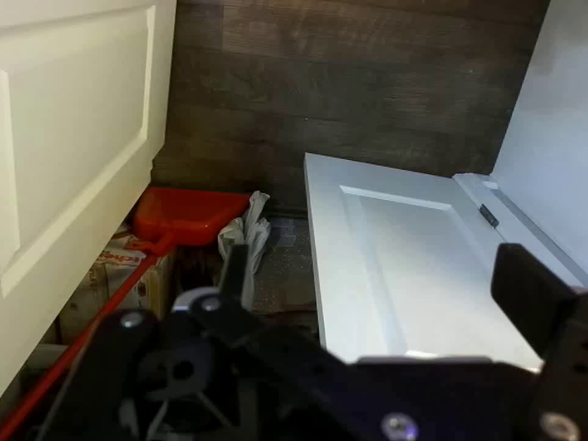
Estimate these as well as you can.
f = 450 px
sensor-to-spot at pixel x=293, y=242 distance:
127 cm.
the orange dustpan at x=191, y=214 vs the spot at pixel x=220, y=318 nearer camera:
The spot at pixel x=220, y=318.
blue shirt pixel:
Not in this picture.
